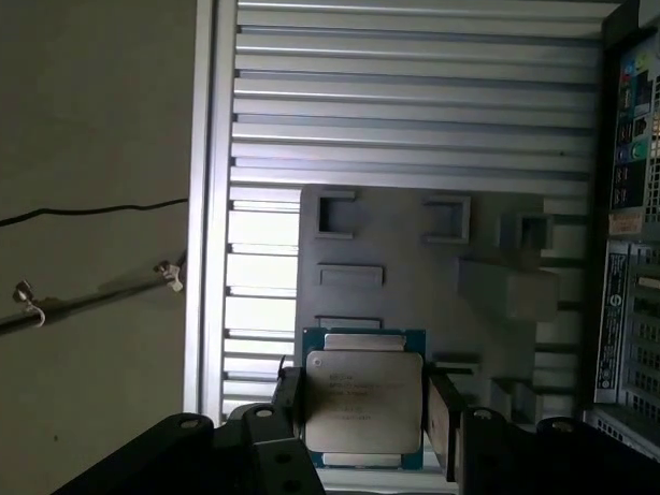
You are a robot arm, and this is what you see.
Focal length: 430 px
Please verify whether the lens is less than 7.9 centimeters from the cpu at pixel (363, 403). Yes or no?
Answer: no
